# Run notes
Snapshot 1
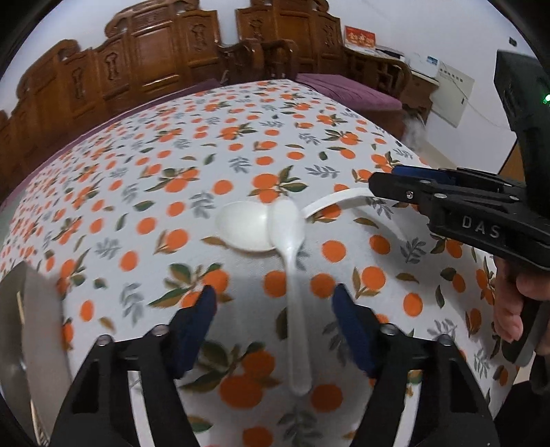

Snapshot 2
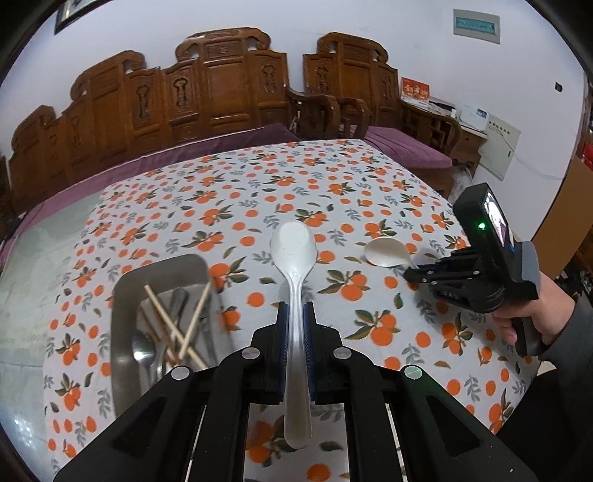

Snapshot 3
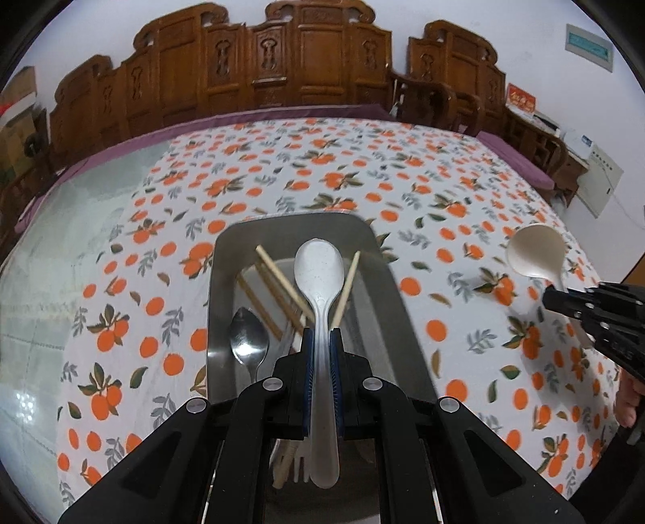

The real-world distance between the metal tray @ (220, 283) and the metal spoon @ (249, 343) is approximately 4.9 cm.
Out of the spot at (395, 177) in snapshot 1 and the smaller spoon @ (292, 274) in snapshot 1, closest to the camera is the spot at (395, 177) in snapshot 1.
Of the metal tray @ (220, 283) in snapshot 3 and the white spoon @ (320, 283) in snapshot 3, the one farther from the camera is the metal tray.
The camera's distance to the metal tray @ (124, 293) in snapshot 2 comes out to 21.4 cm.
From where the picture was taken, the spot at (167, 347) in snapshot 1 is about 6.6 cm away.
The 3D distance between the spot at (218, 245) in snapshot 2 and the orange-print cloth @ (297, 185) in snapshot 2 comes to 21.1 cm.
